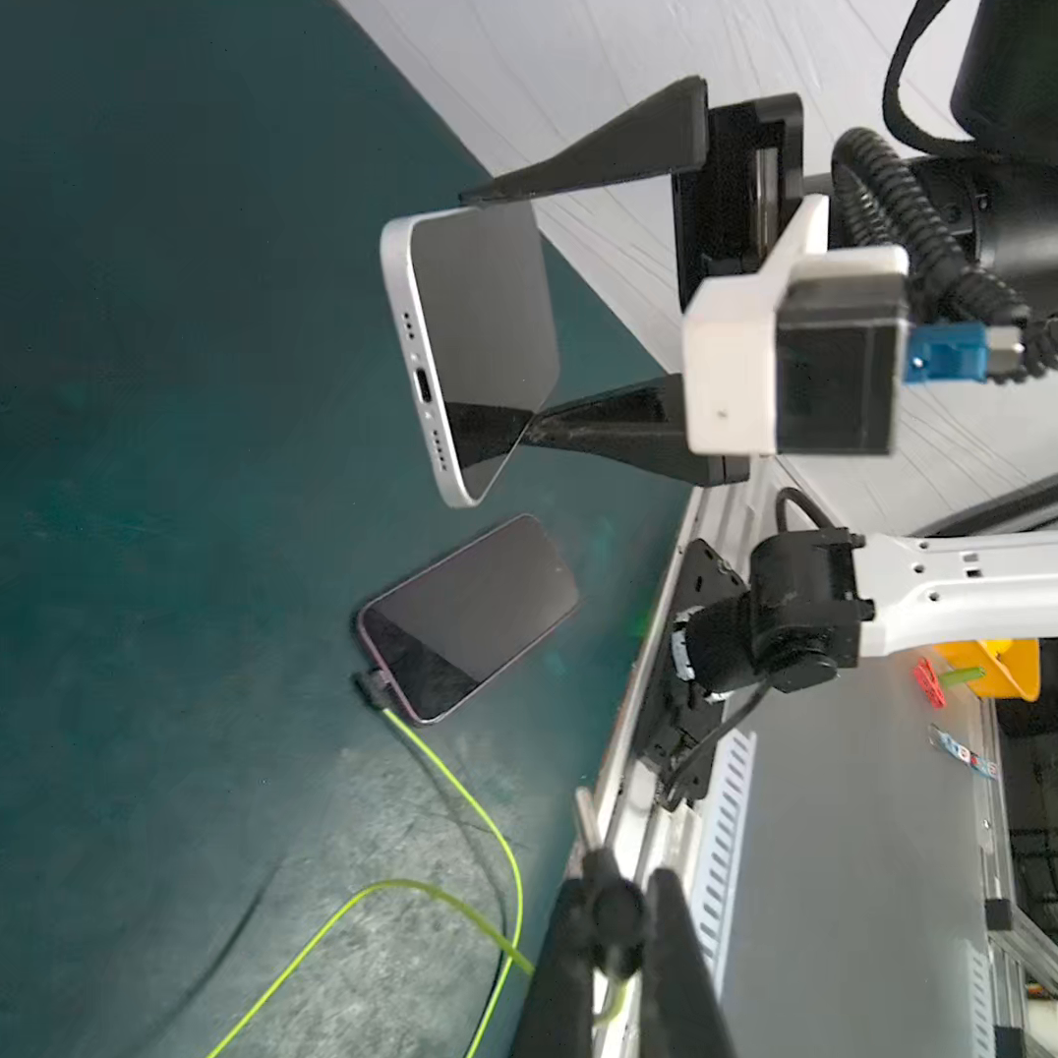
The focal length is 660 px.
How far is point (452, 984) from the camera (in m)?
0.321
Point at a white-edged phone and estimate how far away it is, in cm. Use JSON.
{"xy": [463, 260], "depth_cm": 19.1}
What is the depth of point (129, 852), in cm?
25.9
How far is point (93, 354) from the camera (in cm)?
31.2
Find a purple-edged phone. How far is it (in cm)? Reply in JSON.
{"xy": [443, 632], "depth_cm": 38.3}
